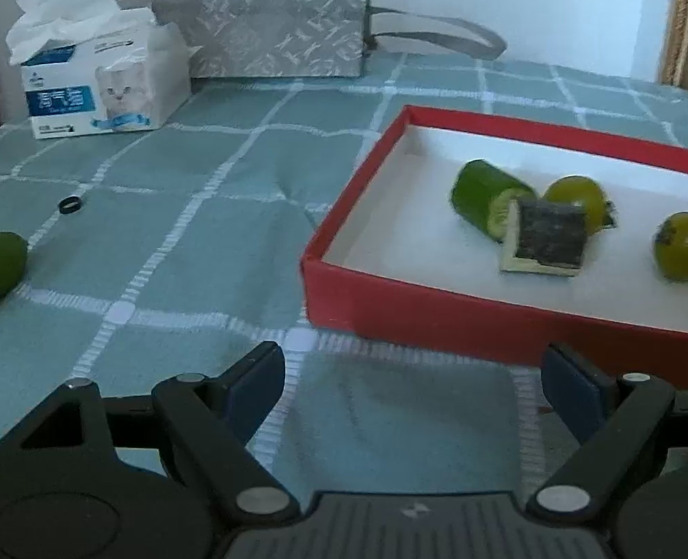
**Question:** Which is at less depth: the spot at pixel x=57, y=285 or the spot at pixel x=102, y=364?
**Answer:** the spot at pixel x=102, y=364

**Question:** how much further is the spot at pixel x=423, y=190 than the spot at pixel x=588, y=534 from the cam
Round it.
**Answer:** about 10 inches

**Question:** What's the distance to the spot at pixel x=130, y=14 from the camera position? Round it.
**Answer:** about 14 inches

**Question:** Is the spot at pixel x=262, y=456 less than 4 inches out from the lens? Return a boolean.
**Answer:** false

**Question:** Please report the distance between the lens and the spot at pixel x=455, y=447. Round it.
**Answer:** about 7 inches

